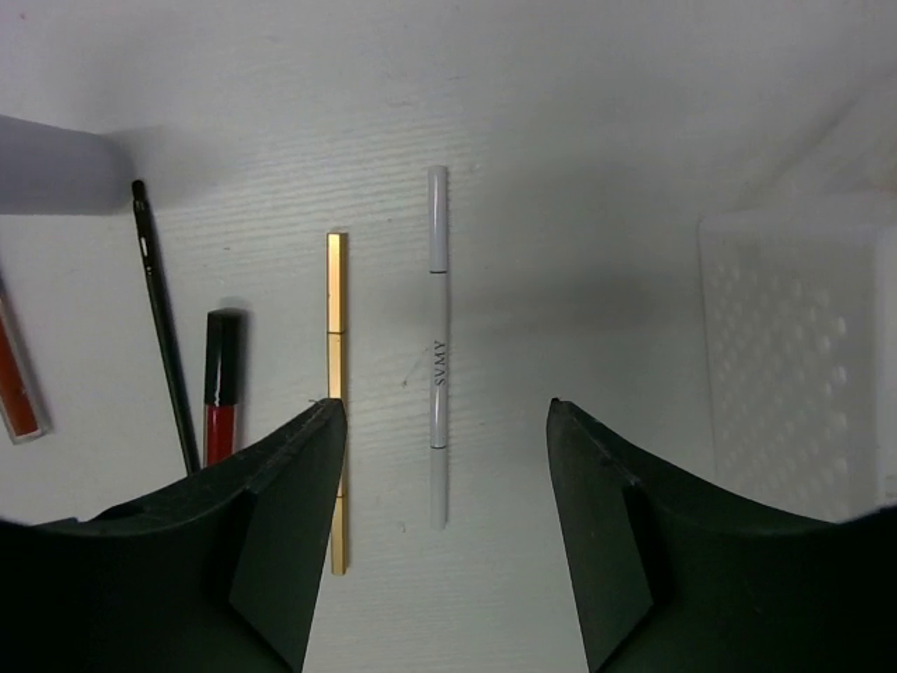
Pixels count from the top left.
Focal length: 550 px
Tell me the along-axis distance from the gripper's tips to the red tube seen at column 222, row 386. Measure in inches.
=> About 1.9 inches.
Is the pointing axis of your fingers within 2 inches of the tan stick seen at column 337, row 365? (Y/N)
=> N.
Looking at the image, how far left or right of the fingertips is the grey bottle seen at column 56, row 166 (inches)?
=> Left: 5.0 inches.
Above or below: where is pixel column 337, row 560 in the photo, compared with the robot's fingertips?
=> Below.
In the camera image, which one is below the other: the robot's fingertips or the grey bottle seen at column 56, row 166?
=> The robot's fingertips.
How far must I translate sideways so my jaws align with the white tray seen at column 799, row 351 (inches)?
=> Right: 3.8 inches.
